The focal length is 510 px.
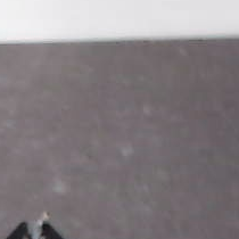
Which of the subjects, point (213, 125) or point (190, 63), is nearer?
point (213, 125)

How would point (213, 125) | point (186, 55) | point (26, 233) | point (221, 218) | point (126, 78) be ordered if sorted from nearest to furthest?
point (26, 233), point (221, 218), point (213, 125), point (126, 78), point (186, 55)

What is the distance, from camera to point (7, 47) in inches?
31.59

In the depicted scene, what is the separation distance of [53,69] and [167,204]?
1.026ft

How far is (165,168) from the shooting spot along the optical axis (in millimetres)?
540

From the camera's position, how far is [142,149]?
0.567m

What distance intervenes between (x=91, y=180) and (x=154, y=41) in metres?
0.328

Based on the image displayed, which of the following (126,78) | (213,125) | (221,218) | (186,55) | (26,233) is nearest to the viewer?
(26,233)

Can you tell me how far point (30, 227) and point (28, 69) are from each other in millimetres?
327

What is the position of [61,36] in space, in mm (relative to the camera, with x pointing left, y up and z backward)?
(92, 131, -811)

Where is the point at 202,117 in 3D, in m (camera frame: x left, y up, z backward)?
(-0.093, 0.002, -0.613)

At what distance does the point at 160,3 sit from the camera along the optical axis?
30.46 inches

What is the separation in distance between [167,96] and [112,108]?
73 millimetres

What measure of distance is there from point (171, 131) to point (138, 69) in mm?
154

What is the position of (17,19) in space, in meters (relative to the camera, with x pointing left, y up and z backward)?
(0.159, 0.158, -0.799)

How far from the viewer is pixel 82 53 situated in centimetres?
77.0

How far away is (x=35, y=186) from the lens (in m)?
0.522

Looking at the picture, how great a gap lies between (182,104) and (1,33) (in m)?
0.336

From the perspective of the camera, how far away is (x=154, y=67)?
721 millimetres

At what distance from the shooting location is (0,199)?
504mm

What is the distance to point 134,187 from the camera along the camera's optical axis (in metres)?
0.518

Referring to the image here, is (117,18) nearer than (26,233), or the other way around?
(26,233)
